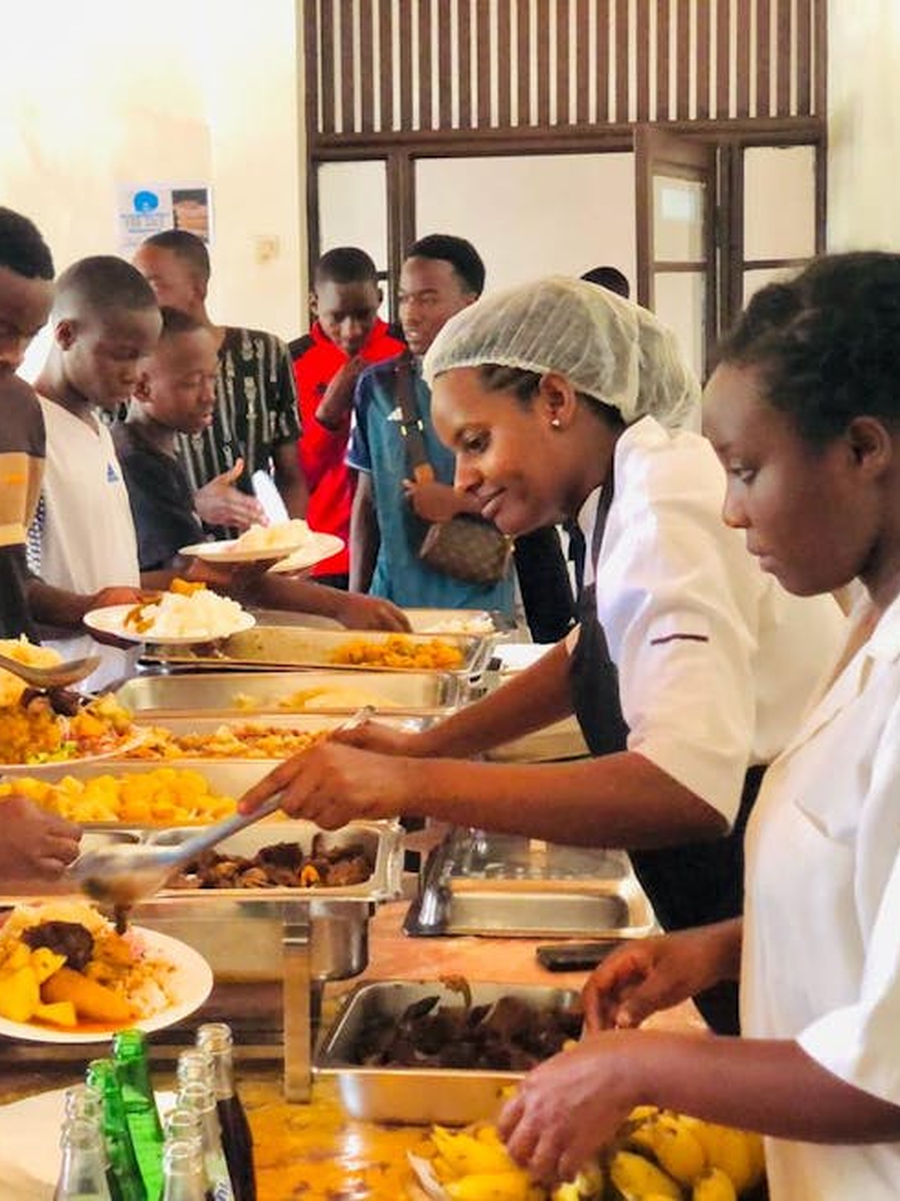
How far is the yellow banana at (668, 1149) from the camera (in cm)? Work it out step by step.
Opposite edges: (644, 1117), (706, 1171)
Actual size ≈ 6.6 cm
Apparent size = √((706 − 644)² + (1171 − 1117)²) = 82 px
Focal length ≈ 1690 px
Depth = focal length × actual size ÷ apparent size = 1690 × 6.6 ÷ 82 = 136.0 cm
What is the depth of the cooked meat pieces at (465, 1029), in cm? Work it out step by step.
Opposite edges: (358, 1033), (580, 1033)
Actual size ≈ 22.2 cm
Apparent size = 580 − 358 = 222 px
Depth = focal length × actual size ÷ apparent size = 1690 × 22.2 ÷ 222 = 169.0 cm
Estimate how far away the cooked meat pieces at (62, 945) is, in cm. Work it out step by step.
Opposite edges: (26, 927), (92, 960)
Actual size ≈ 7.0 cm
Apparent size = √((92 − 26)² + (960 − 927)²) = 74 px
Depth = focal length × actual size ÷ apparent size = 1690 × 7.0 ÷ 74 = 159.9 cm
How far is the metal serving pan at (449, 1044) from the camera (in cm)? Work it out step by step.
Opposite edges: (333, 1024), (578, 1034)
Actual size ≈ 22.5 cm
Apparent size = √((578 − 333)² + (1034 − 1024)²) = 245 px
Depth = focal length × actual size ÷ apparent size = 1690 × 22.5 ÷ 245 = 155.2 cm
